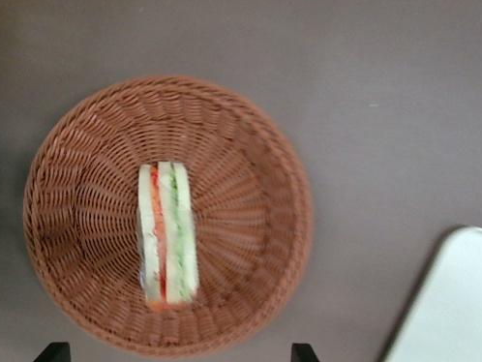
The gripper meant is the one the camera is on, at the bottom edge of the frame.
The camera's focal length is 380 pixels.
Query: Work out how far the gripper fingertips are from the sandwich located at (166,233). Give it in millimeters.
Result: I estimate 192 millimeters.
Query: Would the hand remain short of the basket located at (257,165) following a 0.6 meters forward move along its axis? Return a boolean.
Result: False
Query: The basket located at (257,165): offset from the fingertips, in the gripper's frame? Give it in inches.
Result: Move the gripper 2.5 inches right, 3.1 inches up and 10.1 inches forward.
